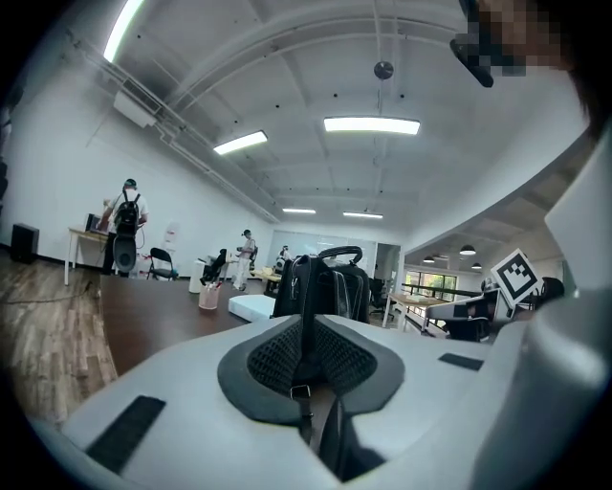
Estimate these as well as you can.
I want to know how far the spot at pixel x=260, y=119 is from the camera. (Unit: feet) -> 7.9
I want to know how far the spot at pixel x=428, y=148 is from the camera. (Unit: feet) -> 7.2
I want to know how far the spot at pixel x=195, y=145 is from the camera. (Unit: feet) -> 8.4
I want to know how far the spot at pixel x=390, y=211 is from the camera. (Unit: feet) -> 17.5
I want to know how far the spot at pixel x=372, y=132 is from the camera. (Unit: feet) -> 7.7
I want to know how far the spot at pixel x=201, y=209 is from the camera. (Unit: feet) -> 11.0
